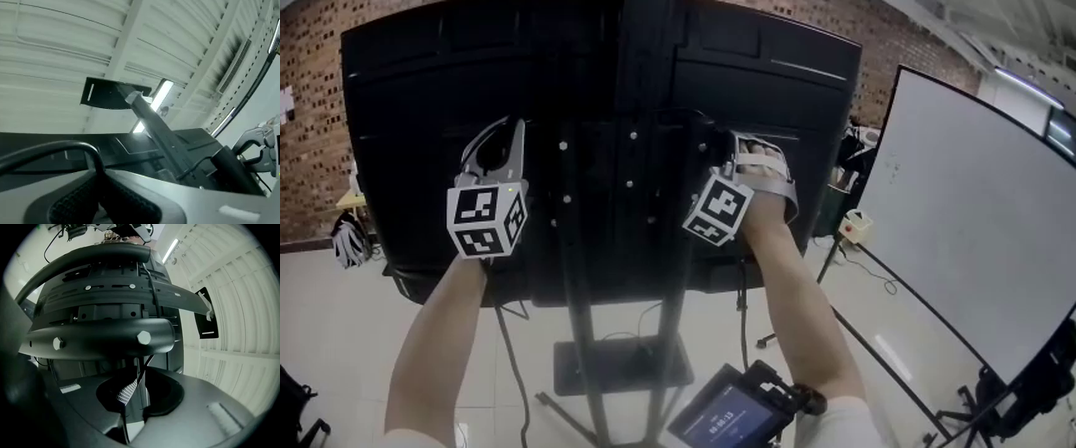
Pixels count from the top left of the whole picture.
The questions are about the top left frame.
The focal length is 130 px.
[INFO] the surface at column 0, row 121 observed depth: 1.1 m
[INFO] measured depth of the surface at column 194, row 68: 2.4 m
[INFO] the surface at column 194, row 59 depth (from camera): 2.3 m
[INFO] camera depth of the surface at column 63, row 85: 1.3 m
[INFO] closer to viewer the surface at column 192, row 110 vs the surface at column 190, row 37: The surface at column 190, row 37
